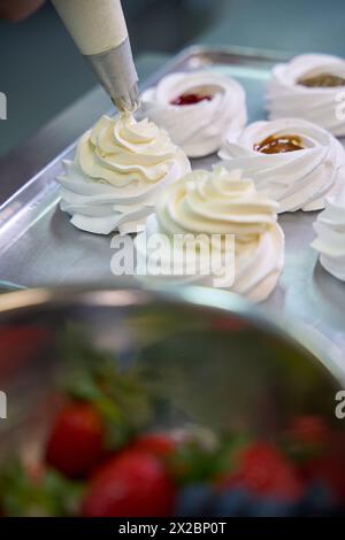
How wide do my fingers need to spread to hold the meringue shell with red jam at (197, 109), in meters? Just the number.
0.076
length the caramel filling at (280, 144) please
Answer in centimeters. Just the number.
3.2
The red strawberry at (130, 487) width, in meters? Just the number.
0.032
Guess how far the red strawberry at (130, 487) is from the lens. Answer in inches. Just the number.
17.5
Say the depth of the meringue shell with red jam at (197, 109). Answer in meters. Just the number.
0.834
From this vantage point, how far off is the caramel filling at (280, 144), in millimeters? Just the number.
796
